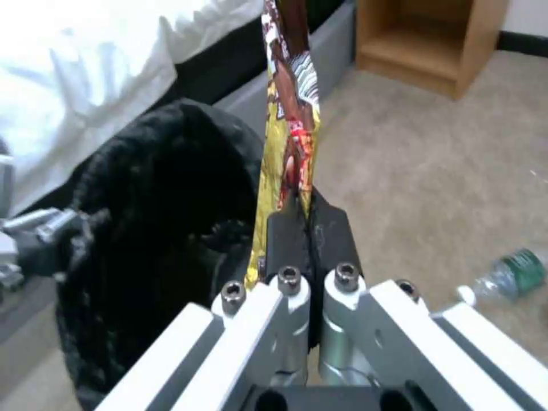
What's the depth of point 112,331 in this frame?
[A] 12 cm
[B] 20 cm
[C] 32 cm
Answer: C
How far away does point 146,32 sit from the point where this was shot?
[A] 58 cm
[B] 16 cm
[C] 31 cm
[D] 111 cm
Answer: A
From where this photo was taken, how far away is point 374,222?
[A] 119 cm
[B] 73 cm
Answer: B
